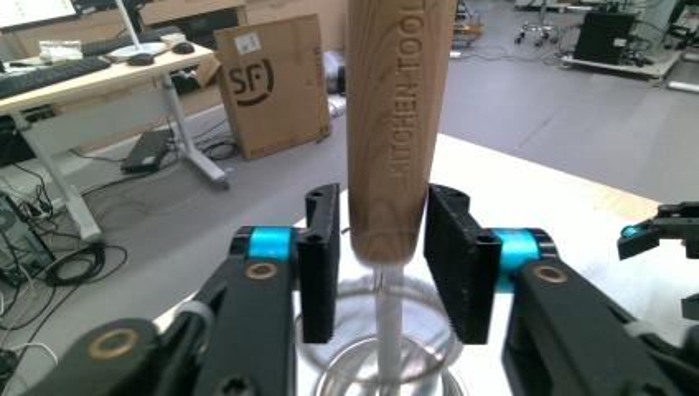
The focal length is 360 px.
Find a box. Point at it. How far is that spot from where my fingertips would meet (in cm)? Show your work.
Where the fingertips would meet: at (380, 221), depth ≈ 11.4 cm
Box: at (271, 73), depth ≈ 174.7 cm
Forward = object depth - fingertip depth = 174.7 - 11.4 = 163.3 cm
Right of the fingertips ≈ -39.4 cm
Down from the fingertips ≈ -61.7 cm
Total distance = sqrt(forward^2 + right^2 + down^2) = sqrt(163.3^2 + (-39.4)^2 + (-61.7)^2) = 179.0 cm
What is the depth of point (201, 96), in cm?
243.2
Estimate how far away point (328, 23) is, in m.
2.910
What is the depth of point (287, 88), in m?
1.828
